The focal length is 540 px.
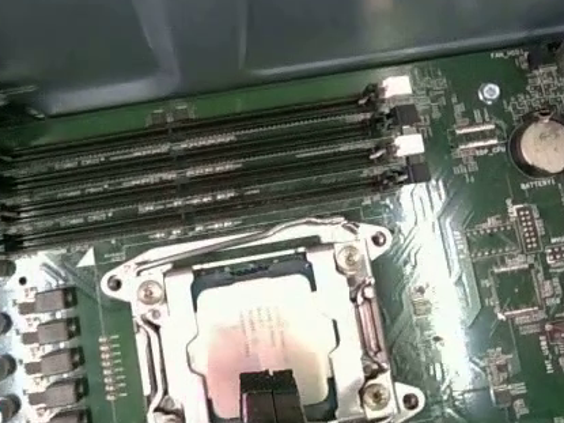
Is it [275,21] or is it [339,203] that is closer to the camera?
[275,21]

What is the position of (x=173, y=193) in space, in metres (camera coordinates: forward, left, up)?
(0.189, 0.039, 0.006)

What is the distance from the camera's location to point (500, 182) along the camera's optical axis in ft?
0.67

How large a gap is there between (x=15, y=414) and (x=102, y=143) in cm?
9.7

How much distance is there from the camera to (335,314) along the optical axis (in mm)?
185

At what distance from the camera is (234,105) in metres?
0.19

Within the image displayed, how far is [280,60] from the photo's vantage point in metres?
0.18

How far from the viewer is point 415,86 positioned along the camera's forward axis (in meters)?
0.20

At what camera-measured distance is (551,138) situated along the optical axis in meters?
0.20

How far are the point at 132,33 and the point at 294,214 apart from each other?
0.274 feet

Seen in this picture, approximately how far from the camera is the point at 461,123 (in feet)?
0.67

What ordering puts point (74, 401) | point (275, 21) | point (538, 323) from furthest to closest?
point (538, 323)
point (74, 401)
point (275, 21)

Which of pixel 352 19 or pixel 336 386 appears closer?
pixel 352 19

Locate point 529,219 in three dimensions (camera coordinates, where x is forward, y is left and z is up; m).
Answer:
(0.203, -0.089, -0.003)

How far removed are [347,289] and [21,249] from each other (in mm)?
113

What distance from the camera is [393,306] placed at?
7.66 inches

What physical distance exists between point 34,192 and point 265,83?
0.300ft

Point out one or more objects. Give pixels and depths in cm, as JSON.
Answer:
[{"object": "cpu cover", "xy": [355, 301], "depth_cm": 18.8}]
